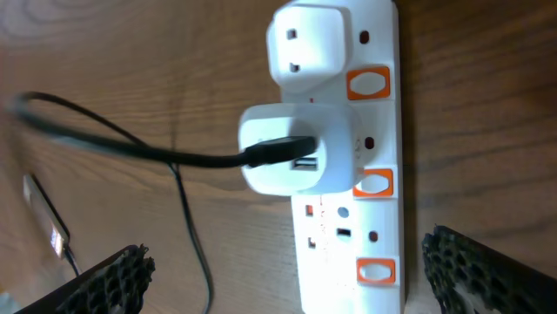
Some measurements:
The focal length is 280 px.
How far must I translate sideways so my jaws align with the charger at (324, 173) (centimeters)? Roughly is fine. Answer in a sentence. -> I need to move sideways to line up with the charger at (324, 173), and the move is 2 centimetres right.
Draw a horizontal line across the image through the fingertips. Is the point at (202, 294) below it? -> Yes.
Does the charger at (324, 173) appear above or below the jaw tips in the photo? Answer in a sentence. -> In the photo, the charger at (324, 173) is above the jaw tips.
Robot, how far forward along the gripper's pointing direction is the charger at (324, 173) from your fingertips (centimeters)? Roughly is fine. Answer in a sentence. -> In the pointing direction, the distance still to close between the jaws and the charger at (324, 173) is 5 centimetres.
